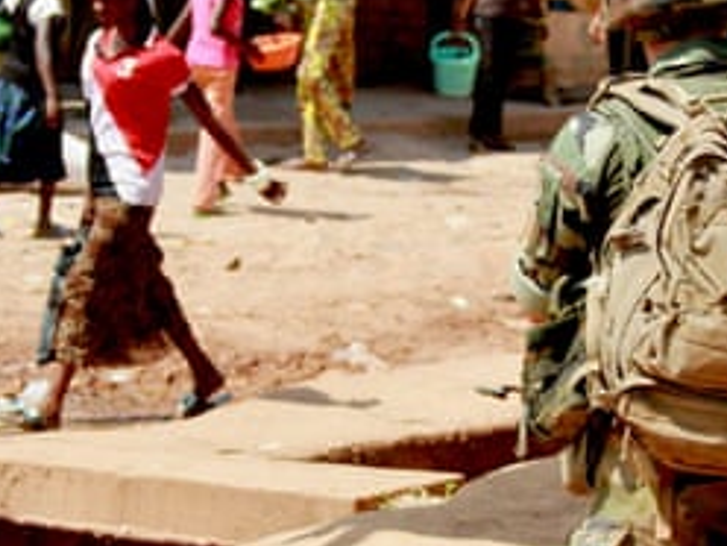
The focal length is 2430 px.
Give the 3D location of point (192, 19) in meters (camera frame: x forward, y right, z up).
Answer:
(13.54, -0.95, 1.40)

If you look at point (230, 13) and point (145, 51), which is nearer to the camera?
point (145, 51)

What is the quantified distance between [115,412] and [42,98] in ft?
7.80

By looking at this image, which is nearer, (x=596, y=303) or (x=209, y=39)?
(x=596, y=303)

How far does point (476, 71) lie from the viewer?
17.4 meters

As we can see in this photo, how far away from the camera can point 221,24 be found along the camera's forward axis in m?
13.4

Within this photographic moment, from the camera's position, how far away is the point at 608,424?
15.4ft

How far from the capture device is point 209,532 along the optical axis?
23.3 ft

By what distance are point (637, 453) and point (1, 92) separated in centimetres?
727

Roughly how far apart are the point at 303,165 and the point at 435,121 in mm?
2383

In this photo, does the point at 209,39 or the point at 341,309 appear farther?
the point at 209,39

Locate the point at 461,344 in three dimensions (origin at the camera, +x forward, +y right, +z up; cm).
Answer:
(1072, 43, -32)

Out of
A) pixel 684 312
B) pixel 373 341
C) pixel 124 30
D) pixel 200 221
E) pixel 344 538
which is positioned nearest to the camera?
pixel 684 312

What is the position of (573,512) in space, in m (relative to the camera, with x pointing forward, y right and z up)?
(6.77, 0.59, -0.67)

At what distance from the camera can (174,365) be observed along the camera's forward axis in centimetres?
1011

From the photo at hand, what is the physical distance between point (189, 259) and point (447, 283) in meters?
1.27

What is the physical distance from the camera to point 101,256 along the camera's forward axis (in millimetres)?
8484

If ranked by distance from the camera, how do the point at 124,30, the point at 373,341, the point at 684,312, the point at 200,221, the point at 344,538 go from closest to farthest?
the point at 684,312 < the point at 344,538 < the point at 124,30 < the point at 373,341 < the point at 200,221

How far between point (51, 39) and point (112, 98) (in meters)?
2.64

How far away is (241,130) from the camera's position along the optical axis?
15.7 m

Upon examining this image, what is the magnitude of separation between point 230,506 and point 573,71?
1294cm

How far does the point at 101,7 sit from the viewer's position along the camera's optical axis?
843 cm

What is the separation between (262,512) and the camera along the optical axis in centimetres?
701
